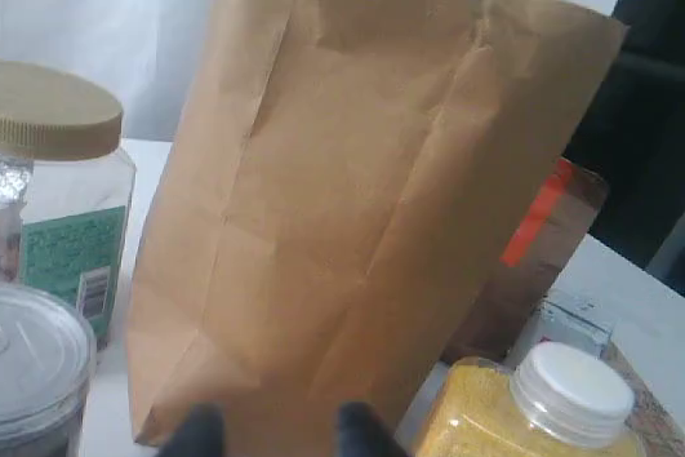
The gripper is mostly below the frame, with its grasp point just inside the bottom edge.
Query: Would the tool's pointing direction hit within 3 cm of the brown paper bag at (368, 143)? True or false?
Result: false
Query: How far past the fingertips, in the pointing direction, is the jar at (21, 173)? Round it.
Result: 22 cm
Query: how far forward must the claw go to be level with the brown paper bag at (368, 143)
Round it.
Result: 17 cm
